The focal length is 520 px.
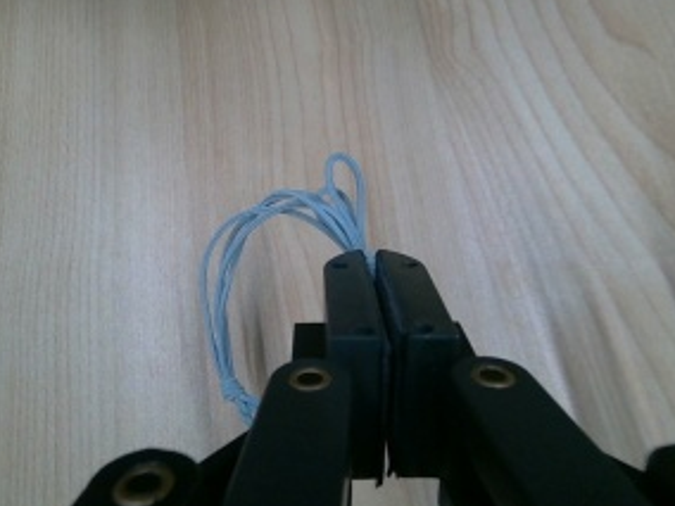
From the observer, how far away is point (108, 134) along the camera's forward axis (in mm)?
175

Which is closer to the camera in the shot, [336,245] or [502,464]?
[502,464]

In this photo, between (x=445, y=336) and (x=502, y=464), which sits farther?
(x=445, y=336)

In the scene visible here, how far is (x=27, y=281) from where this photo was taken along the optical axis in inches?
6.15

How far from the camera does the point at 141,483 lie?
55 millimetres

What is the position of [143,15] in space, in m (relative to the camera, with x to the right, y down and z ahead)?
(-0.073, -0.090, 0.193)

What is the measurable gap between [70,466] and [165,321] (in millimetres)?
46

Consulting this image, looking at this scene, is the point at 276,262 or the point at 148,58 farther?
the point at 148,58

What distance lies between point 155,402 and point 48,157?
0.091 meters

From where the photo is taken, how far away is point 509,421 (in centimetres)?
6.1

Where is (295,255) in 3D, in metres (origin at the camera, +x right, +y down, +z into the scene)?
(-0.013, 0.001, 0.162)

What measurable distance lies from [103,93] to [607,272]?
18.0 cm

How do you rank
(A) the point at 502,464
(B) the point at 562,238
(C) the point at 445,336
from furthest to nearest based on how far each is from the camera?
(B) the point at 562,238 > (C) the point at 445,336 > (A) the point at 502,464

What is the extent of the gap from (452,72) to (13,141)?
0.156 m

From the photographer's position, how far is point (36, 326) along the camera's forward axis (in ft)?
0.497

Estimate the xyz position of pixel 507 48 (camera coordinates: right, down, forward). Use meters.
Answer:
(0.064, -0.077, 0.194)

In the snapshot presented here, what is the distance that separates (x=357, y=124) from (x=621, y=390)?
0.385 feet

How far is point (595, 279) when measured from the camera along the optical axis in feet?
0.535

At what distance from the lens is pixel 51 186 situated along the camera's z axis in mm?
167

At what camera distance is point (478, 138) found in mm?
180

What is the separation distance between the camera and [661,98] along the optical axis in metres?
0.188

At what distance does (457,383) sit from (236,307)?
9.9 cm

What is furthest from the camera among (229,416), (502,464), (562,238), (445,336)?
(562,238)
